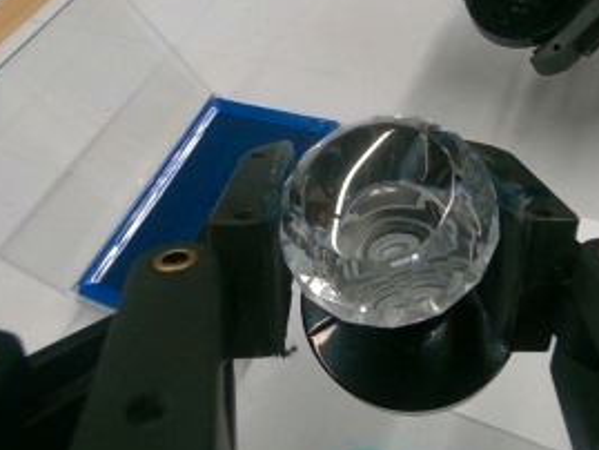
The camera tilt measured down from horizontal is 56 deg.
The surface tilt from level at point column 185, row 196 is 2 deg.
